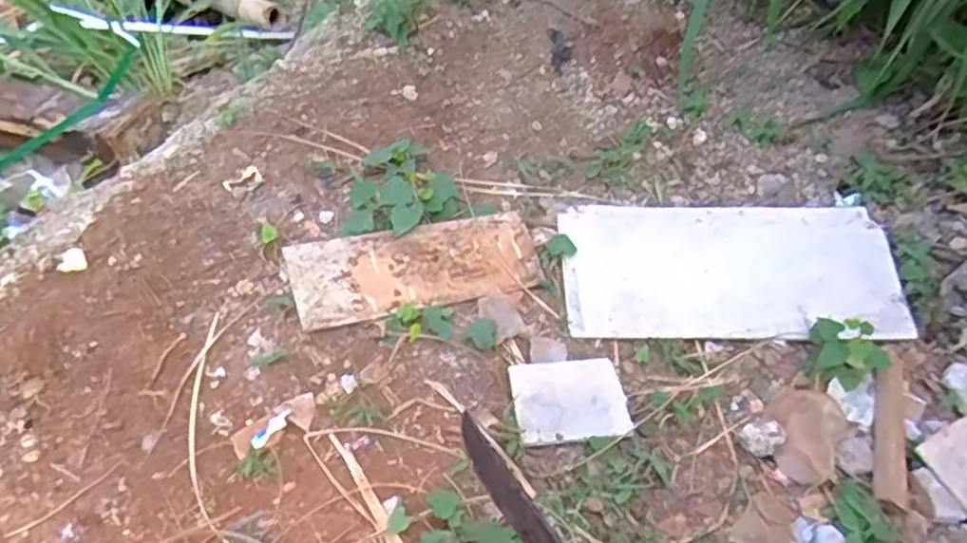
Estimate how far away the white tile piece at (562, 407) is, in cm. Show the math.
Edges: (514, 411), (626, 396)
Physical size ≈ 15.7 cm
Size in pixels = √((626 - 514)² + (411 - 396)²) = 113 px
Focal length ≈ 730 px
Distance from the camera = focal length × physical size / size in pixels = 730 × 15.7 / 113 = 101.4 cm
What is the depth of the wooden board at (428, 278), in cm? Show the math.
Edges: (290, 290), (533, 247)
Physical size ≈ 37.3 cm
Size in pixels = √((533 - 290)² + (290 - 247)²) = 247 px
Distance from the camera = focal length × physical size / size in pixels = 730 × 37.3 / 247 = 110.2 cm
